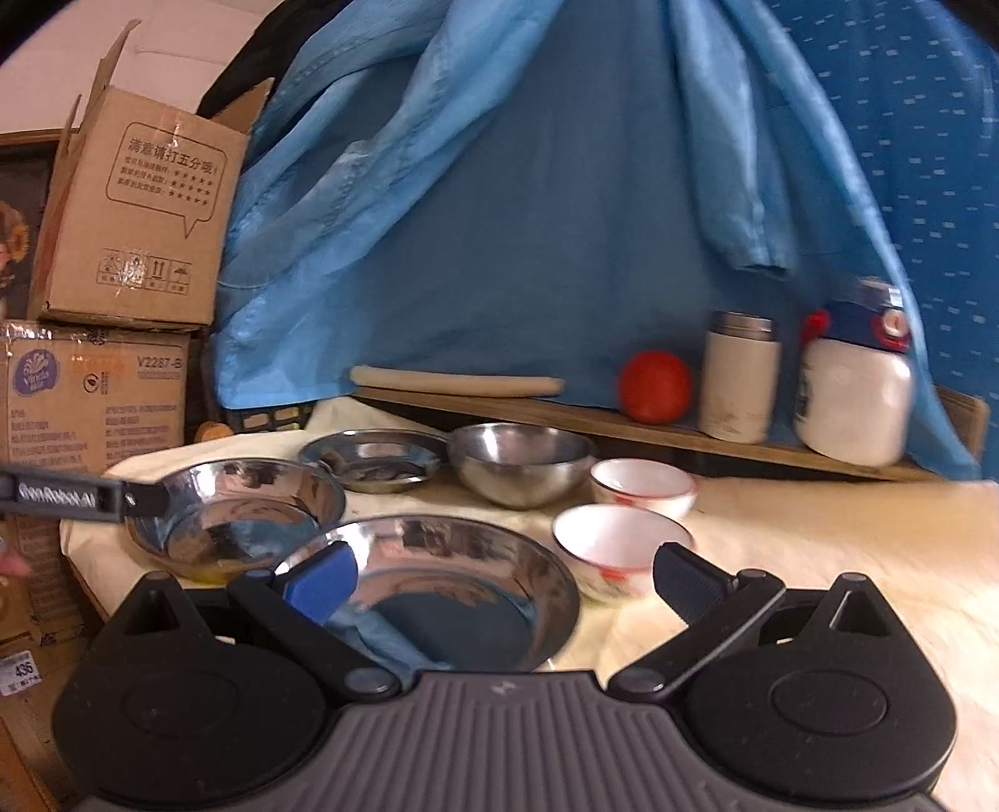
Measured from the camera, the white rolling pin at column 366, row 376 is 50.4 centimetres away.
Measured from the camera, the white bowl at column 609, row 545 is 29.9 centimetres away.
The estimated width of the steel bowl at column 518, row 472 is 11.1 centimetres.
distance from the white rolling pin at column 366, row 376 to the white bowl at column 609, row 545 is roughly 33.6 centimetres
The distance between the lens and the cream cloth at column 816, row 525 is 32.3 centimetres.
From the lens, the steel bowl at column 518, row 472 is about 34.2 centimetres away.
